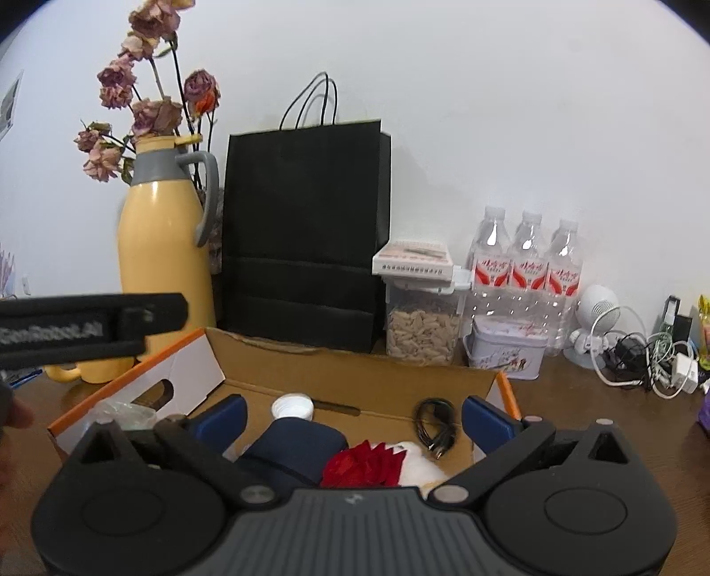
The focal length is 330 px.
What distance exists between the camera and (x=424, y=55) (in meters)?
0.410

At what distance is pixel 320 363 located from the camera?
0.333m

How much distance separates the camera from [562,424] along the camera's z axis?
31.4cm

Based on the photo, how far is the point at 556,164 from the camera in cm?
42.2

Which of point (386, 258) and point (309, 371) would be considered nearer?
point (309, 371)

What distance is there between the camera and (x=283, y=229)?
1.514 ft

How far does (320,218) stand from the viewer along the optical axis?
440 millimetres

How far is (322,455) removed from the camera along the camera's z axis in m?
0.231

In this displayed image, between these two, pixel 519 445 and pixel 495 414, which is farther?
pixel 495 414

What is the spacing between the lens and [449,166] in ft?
1.552

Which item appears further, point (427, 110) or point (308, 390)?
point (427, 110)

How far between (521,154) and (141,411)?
0.580 meters

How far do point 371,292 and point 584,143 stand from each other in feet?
1.466

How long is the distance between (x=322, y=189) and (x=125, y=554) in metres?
0.450

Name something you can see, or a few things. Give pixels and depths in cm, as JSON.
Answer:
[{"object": "black paper bag", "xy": [306, 248], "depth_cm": 45.9}, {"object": "wooden table", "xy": [577, 399], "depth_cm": 36.2}, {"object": "white bottle cap", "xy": [293, 406], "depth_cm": 31.3}, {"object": "dark blue pouch", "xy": [293, 448], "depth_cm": 23.4}, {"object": "open cardboard box", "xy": [355, 377], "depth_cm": 32.8}, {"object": "small tin", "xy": [506, 350], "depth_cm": 40.8}]

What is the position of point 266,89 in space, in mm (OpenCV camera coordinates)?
(-165, -428, 488)

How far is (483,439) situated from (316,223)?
1.280 feet

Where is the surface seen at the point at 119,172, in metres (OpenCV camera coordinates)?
(-0.402, -0.251, 0.412)
